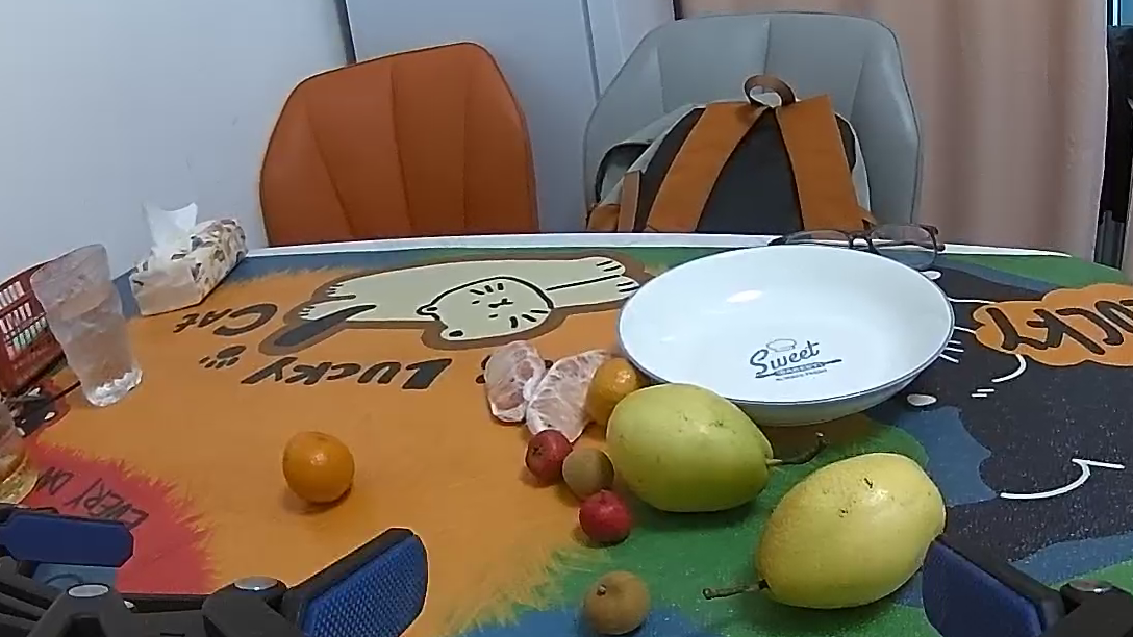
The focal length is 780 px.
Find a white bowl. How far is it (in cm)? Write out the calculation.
Pixel: (795, 332)
Opposite edges: (621, 343), (953, 326)
Size in pixels = sqrt((953 - 621)^2 + (343 - 326)^2) = 332 px
Real size ≈ 19.8 cm
Distance from the camera = focal length * real size / size in pixels = 780 * 19.8 / 332 = 46.5 cm
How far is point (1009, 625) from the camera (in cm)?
9.4
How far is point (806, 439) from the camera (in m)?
0.420
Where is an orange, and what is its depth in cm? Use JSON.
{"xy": [315, 459], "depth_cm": 39.6}
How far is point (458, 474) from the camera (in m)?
0.426
